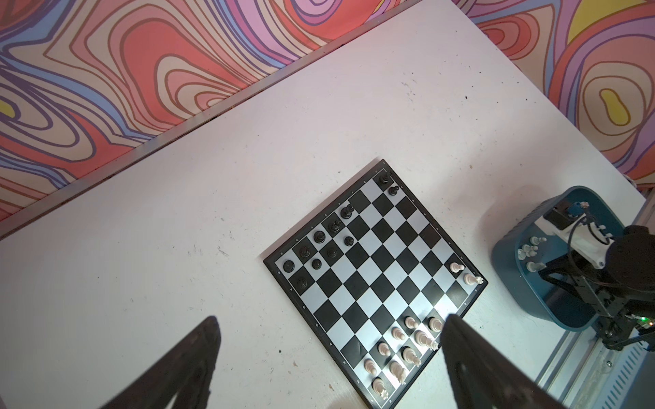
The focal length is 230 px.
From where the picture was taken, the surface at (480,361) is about seven centimetres away.
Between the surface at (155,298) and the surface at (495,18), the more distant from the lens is the surface at (495,18).
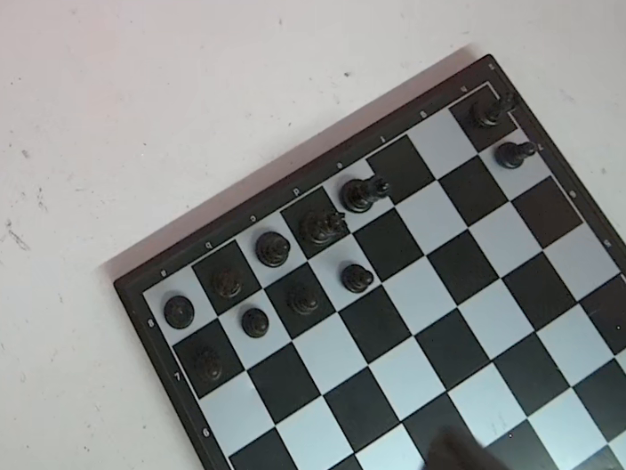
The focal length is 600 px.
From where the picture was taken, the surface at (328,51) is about forty-two centimetres away.
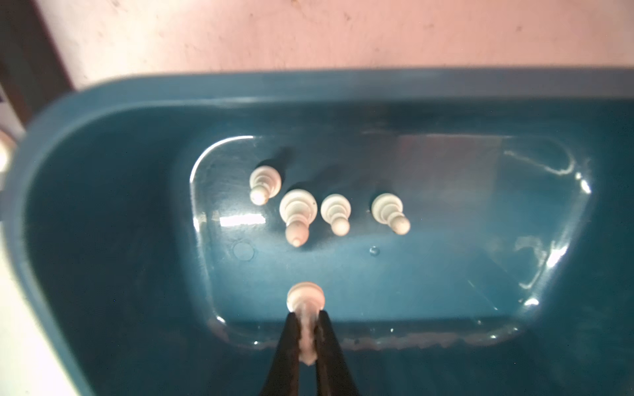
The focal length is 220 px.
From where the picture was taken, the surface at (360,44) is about ten centimetres away.
